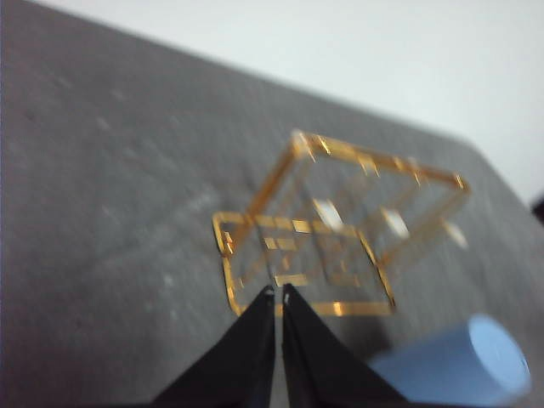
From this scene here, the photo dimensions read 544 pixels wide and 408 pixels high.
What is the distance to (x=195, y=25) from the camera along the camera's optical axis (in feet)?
2.182

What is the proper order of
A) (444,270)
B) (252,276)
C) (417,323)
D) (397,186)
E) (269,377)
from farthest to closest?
(397,186) → (444,270) → (417,323) → (252,276) → (269,377)

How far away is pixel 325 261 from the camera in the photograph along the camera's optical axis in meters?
0.499

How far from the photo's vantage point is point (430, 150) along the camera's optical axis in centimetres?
93.2

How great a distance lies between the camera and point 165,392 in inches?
2.79

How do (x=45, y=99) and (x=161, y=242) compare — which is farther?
(x=45, y=99)

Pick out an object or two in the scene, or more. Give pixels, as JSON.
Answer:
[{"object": "cupholder", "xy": [340, 229]}]

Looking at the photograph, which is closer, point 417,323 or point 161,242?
point 161,242

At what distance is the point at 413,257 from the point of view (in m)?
0.597

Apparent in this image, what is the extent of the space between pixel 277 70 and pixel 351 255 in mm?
428

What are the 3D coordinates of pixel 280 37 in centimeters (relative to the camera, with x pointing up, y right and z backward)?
(31.0, 0.3, -72.0)

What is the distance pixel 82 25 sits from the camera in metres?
0.597

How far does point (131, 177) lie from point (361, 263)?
31.6cm

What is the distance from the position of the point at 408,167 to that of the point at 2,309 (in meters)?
0.368

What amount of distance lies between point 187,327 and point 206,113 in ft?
1.150

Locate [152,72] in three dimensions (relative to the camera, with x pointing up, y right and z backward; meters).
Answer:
(0.204, -0.195, -0.600)

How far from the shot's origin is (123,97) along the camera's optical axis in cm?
52.7

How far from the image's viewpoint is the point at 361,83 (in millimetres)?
846
